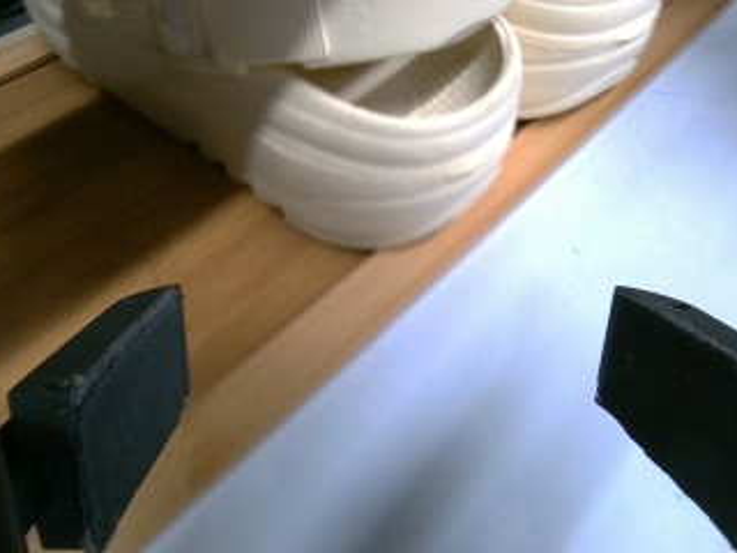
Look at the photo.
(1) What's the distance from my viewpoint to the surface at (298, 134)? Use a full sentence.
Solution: The distance from the camera to the surface at (298, 134) comes out to 14.7cm.
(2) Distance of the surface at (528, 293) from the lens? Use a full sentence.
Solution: The range from the camera to the surface at (528, 293) is 17.3cm.
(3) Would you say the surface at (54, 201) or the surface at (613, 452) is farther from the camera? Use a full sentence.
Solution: Measured from the camera, the farther of the surface at (54, 201) and the surface at (613, 452) is the surface at (54, 201).
